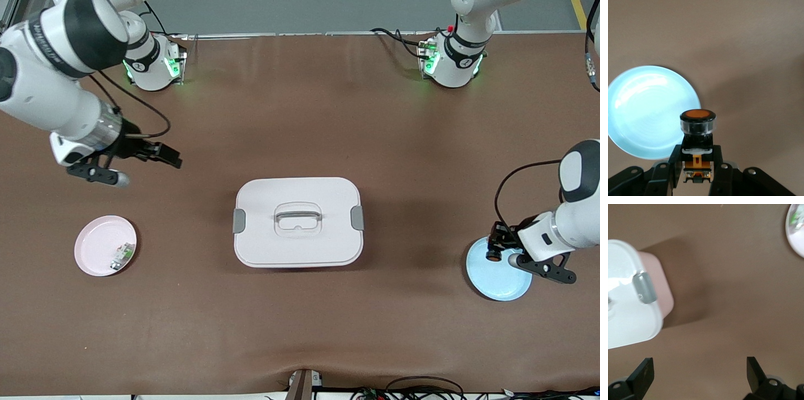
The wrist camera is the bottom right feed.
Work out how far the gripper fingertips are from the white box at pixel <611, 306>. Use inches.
I'd put it at 11.9 inches.

